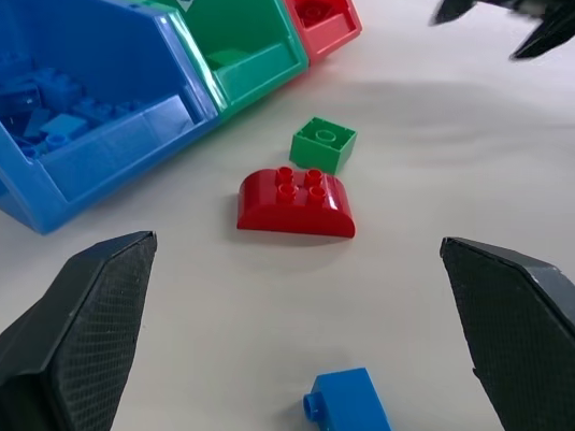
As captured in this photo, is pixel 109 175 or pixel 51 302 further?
pixel 109 175

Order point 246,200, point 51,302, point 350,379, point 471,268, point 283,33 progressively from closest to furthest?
point 51,302, point 471,268, point 350,379, point 246,200, point 283,33

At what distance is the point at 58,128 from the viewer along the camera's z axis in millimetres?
208

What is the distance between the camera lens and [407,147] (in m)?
0.303

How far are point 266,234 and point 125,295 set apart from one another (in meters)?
0.143

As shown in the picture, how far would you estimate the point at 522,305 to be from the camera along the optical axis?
0.074 metres

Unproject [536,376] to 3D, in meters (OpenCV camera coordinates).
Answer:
(0.041, 0.026, 0.069)

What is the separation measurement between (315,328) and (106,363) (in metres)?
0.120

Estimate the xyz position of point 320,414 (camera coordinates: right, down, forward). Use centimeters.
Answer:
(1.1, 6.9, 14.4)

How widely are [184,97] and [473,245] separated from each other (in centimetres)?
18.5

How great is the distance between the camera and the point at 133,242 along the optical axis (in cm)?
8.8

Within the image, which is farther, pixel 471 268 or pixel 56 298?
pixel 471 268

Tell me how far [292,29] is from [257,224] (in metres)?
0.185

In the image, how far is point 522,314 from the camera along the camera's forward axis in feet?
0.241

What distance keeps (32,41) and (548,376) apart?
318 millimetres

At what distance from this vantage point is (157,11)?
22.9 centimetres

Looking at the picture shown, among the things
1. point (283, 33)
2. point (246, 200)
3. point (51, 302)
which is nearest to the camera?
point (51, 302)

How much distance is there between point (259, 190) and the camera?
22.2cm

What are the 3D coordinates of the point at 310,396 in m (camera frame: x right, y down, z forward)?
(0.008, 0.063, 0.147)

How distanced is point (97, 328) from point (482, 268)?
74 millimetres

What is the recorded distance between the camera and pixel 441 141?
31.6cm

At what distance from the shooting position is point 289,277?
20.1 centimetres
